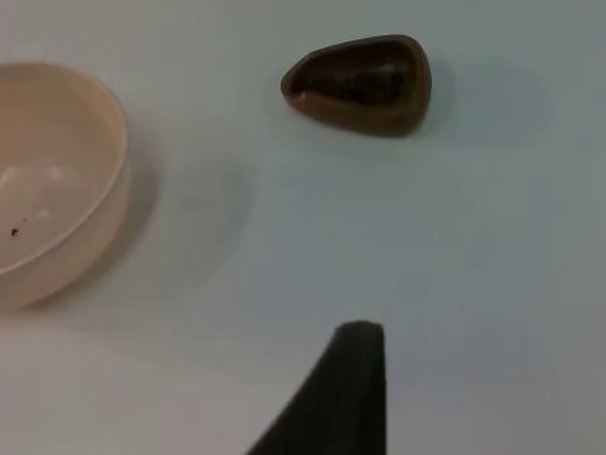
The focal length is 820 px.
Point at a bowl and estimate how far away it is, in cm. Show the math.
Pixel: (43, 178)
Endpoints: (60, 66), (60, 290)
Size in the image = 290 - 66 = 224 px
Real size ≈ 12.3 cm
Distance from the camera = focal length · real size / size in the image = 820 · 12.3 / 224 = 45.0 cm
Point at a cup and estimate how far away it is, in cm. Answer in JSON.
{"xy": [361, 85], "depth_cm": 52.4}
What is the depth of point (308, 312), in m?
0.432
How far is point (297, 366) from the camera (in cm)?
41.2
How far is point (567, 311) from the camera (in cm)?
42.8
